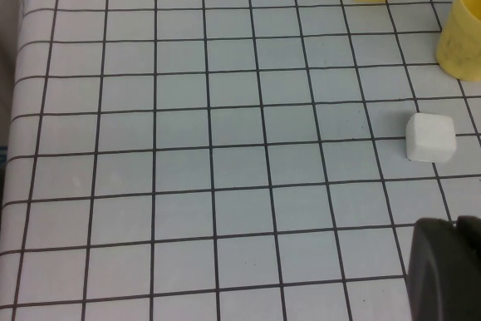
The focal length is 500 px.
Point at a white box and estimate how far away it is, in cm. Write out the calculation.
Location: (430, 134)
Opposite edges: (431, 114), (431, 161)
Apparent size = 161 - 114 = 47 px
True size: about 4.9 cm
Depth = focal length * true size / apparent size = 500 * 4.9 / 47 = 52.1 cm
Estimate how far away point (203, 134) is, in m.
0.529
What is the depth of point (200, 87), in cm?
56.2
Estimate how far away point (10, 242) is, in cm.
45.5
